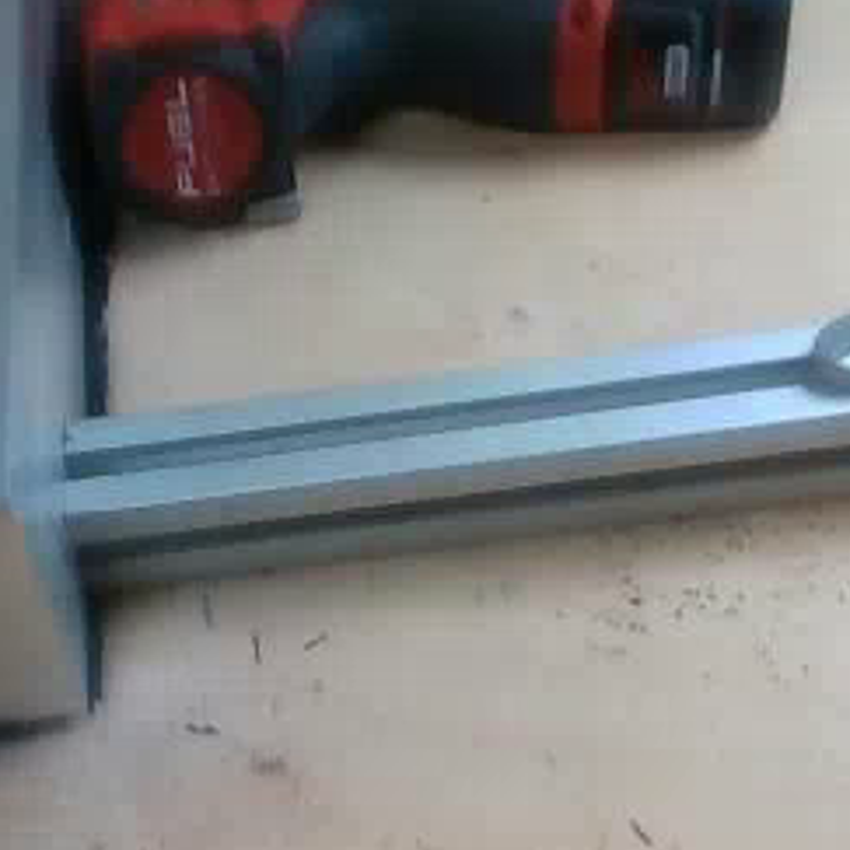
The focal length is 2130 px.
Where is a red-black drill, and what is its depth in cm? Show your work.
Pixel: (253, 29)
Endpoints: (79, 28), (762, 121)
Size in pixels = sqrt((762 - 79)^2 + (121 - 28)^2) = 689 px
Real size: about 18.3 cm
Distance = focal length * real size / size in pixels = 2130 * 18.3 / 689 = 56.6 cm
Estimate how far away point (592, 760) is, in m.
0.47
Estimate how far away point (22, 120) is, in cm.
50.8
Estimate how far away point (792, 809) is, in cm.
45.0
